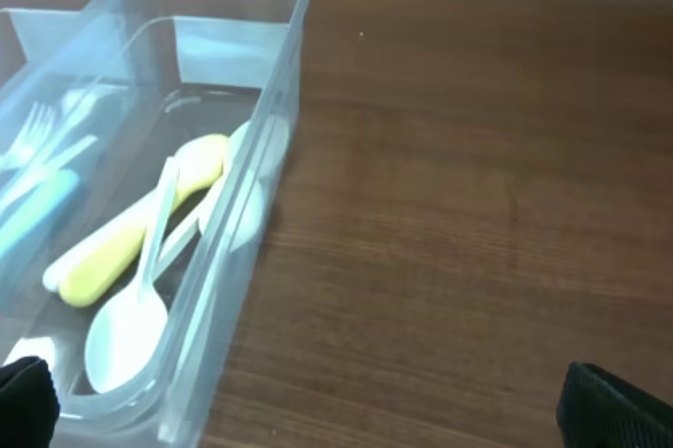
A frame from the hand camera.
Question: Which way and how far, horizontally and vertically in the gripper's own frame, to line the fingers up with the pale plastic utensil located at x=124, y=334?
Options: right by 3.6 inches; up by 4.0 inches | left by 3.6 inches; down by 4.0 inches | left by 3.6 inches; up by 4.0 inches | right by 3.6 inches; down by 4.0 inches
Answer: left by 3.6 inches; down by 4.0 inches

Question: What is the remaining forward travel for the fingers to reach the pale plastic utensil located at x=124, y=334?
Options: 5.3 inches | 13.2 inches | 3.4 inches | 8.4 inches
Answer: 5.3 inches

